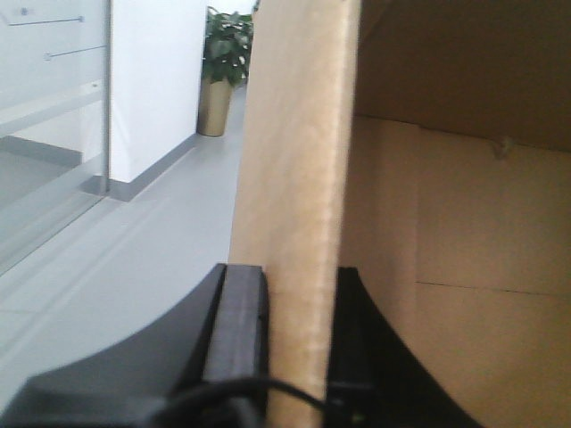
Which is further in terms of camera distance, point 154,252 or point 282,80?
point 154,252

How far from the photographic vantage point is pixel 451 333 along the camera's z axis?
1.116 ft

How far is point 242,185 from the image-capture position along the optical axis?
23.1cm

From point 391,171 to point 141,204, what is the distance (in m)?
2.322

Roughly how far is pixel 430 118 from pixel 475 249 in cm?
11.5

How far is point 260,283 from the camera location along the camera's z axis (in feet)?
0.331

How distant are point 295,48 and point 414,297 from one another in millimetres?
273

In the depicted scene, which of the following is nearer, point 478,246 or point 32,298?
point 478,246

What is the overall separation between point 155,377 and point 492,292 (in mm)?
359

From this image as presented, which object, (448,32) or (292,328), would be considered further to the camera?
(448,32)

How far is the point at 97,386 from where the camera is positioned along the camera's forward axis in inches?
2.27

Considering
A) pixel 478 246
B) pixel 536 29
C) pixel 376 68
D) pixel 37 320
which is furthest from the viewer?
pixel 37 320

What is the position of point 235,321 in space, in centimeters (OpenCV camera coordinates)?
(-0.8, 2.6, 8.7)

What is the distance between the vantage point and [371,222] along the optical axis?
33.3 centimetres

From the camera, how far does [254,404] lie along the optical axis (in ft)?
0.227

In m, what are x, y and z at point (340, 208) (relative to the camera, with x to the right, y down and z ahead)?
(0.012, 0.003, 0.082)

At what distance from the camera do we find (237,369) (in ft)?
0.246

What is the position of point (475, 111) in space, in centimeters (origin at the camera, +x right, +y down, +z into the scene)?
(14.1, -5.6, 31.0)

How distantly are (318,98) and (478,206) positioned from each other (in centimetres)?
31.8

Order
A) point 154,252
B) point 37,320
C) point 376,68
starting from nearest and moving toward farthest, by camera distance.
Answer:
1. point 376,68
2. point 37,320
3. point 154,252

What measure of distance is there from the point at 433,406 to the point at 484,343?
323 millimetres

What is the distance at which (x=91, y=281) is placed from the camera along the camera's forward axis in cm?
176.9

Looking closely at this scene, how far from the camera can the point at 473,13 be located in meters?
0.183
